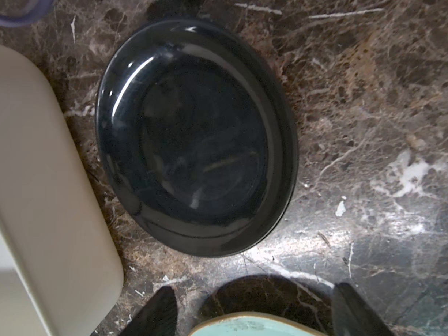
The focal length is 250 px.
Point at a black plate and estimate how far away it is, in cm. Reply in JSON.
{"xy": [198, 133], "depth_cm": 17.6}
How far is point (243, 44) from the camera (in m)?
0.135
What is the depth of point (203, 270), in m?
0.220
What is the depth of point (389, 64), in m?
0.140
